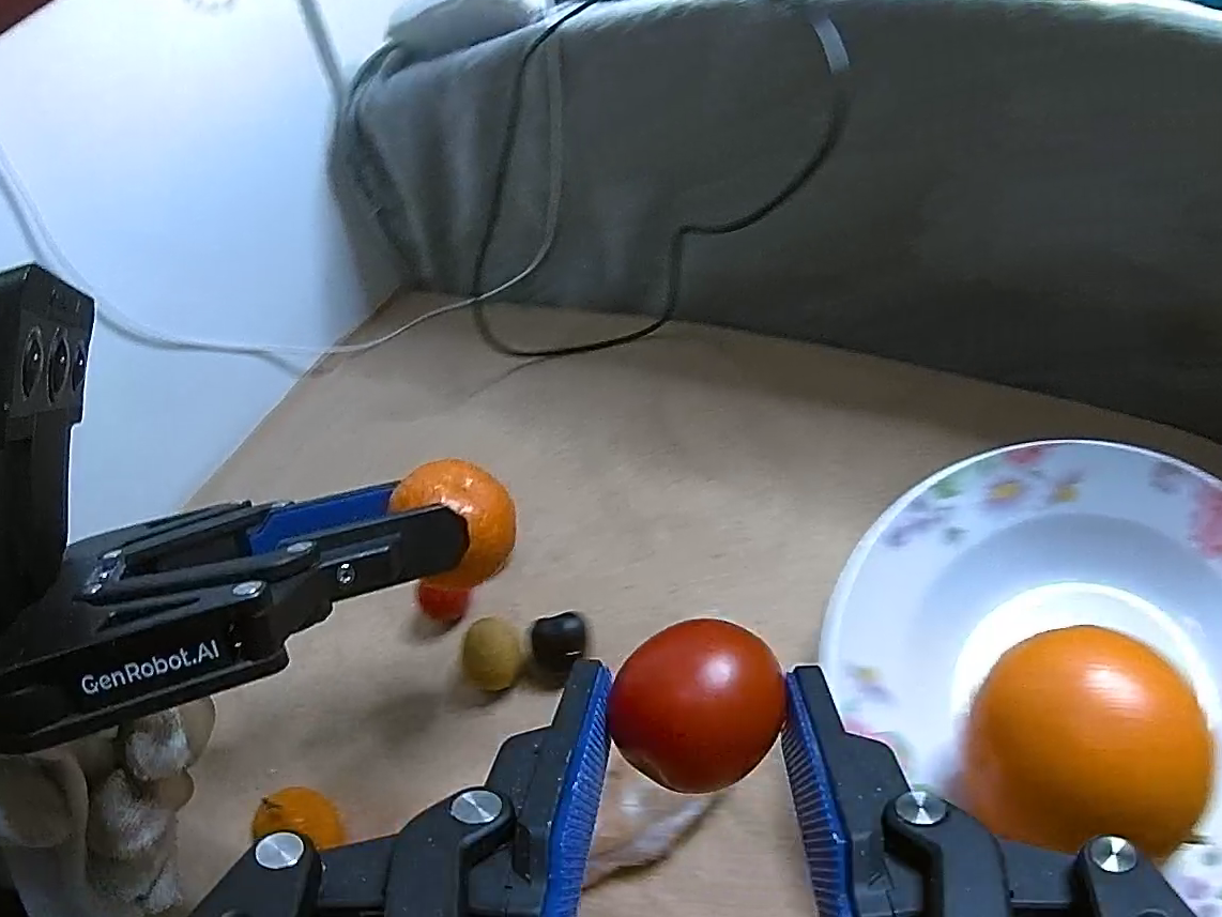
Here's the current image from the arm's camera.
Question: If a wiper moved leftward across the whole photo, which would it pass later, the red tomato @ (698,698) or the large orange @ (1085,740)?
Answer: The red tomato

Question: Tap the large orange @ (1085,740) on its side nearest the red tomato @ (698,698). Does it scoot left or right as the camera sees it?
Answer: Right

